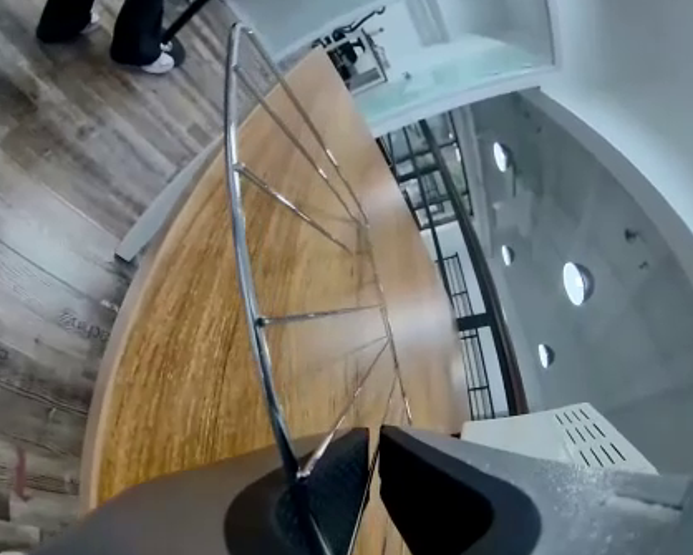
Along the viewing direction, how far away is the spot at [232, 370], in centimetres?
around 9.0 cm
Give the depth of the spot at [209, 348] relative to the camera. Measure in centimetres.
around 8.5 cm
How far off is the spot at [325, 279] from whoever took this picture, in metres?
around 0.169 m
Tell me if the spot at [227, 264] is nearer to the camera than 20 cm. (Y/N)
Y
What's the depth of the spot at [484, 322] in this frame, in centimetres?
around 103.0 cm
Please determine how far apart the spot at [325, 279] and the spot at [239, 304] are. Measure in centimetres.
around 7.4 cm
